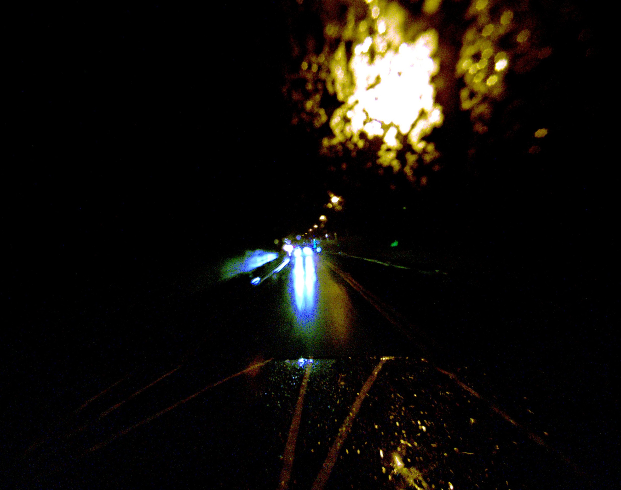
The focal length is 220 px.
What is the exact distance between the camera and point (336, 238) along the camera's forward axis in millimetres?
44604

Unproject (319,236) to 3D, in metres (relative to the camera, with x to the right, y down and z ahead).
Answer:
(2.40, -3.55, 67.60)

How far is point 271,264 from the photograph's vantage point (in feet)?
58.9

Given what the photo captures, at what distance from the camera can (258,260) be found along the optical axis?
14.8 m

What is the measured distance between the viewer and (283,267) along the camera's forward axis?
16490mm

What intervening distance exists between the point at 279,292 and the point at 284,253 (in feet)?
90.0

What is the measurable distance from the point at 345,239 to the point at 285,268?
848 inches

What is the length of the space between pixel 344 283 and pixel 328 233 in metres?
43.3

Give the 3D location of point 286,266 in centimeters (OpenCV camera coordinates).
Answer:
(-202, 152, 1776)

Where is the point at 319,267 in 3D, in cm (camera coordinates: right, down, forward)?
(61, 147, 1611)

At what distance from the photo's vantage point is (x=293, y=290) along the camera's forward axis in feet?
26.9

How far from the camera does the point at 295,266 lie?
17211 millimetres

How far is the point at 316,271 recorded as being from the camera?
13574 mm

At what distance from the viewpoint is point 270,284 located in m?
9.59

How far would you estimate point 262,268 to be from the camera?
14.8 metres
